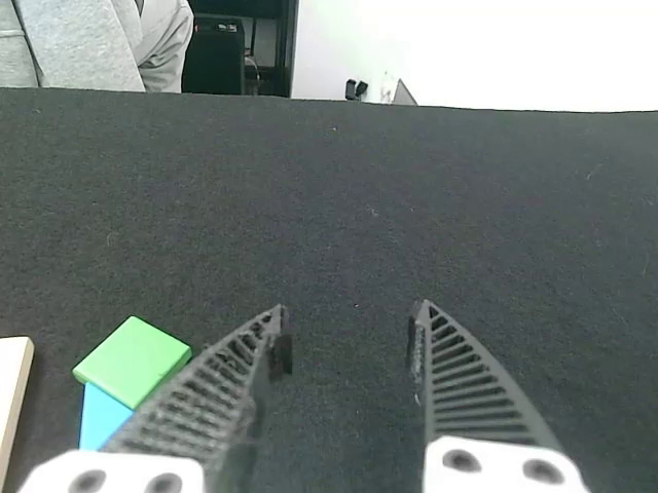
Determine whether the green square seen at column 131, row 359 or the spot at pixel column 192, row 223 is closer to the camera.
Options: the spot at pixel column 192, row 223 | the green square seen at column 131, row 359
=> the green square seen at column 131, row 359
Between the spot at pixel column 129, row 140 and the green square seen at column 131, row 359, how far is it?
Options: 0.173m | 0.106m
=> 0.173m
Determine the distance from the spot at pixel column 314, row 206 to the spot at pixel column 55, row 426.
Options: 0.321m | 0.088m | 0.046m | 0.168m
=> 0.168m
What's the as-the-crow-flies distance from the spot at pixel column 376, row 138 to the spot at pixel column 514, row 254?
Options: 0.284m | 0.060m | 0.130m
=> 0.130m
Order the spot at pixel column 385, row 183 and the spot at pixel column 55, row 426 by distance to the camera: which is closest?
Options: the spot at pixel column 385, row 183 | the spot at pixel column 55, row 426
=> the spot at pixel column 55, row 426
